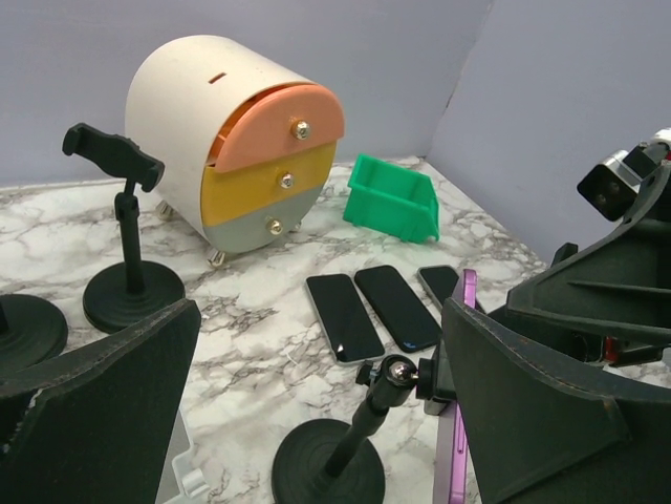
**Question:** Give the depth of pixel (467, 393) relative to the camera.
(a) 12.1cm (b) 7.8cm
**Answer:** a

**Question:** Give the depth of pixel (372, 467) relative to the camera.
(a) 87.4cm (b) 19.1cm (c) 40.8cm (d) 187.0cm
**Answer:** c

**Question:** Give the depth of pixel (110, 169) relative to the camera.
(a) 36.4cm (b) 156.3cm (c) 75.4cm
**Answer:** a

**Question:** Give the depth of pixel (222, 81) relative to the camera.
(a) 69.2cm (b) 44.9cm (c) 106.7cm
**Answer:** b

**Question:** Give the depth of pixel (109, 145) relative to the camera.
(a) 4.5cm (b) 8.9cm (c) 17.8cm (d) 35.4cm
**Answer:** d

